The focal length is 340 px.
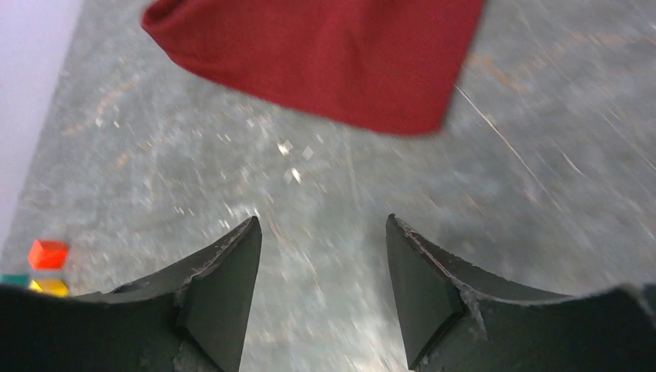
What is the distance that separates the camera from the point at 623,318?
0.114ft

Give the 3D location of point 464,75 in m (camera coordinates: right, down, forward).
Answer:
(0.079, -0.064, 0.191)

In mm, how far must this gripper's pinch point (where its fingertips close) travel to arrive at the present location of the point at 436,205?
71

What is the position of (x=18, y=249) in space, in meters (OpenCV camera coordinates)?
(-0.424, 0.085, 0.458)

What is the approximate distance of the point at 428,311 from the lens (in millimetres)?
88

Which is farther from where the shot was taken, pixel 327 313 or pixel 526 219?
pixel 327 313

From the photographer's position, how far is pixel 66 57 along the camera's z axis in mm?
535

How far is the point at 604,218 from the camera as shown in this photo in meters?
0.145

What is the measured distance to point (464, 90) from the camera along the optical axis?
0.621ft

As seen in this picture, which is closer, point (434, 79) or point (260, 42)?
point (434, 79)

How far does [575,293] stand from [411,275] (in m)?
0.091

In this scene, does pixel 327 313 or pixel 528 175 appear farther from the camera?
pixel 327 313

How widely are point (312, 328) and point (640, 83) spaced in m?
0.208

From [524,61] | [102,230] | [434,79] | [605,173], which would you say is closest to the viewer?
[605,173]

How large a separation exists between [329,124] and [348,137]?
19mm

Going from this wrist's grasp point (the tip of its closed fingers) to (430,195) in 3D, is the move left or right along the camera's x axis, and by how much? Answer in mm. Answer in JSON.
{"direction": "right", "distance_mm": 59}

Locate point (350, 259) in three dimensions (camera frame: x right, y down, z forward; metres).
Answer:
(0.014, 0.043, 0.202)

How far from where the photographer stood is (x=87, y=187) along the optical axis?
397 mm

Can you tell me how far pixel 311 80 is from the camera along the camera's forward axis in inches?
9.46

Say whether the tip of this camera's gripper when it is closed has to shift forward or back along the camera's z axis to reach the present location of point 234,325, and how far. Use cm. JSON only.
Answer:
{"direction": "back", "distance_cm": 4.5}

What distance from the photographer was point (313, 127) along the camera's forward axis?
0.239 metres

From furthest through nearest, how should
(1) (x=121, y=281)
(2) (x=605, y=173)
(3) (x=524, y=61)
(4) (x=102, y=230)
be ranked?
(4) (x=102, y=230)
(1) (x=121, y=281)
(3) (x=524, y=61)
(2) (x=605, y=173)

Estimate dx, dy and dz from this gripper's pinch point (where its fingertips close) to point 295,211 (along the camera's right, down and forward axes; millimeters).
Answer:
(-20, 0, 81)

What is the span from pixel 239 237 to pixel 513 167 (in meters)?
0.138

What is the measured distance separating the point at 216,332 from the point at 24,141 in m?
0.685

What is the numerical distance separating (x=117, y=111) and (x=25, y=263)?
24.4cm

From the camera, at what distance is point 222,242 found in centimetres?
11.0
